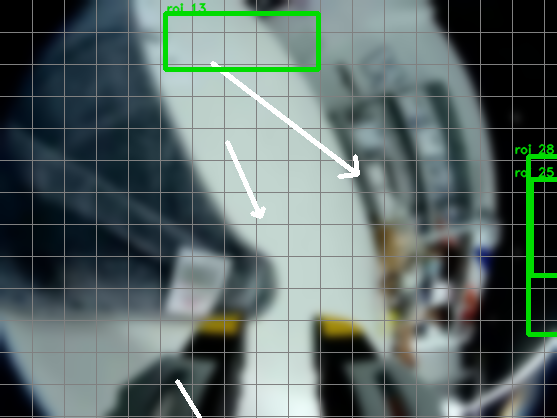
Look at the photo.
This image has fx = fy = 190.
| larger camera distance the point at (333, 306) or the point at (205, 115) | The point at (333, 306). |
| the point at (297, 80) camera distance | 51.0 cm. |
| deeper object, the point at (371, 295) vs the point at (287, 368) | The point at (371, 295). |
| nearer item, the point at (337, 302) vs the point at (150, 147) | The point at (150, 147). |
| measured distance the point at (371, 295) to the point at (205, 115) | 63.5 cm. |
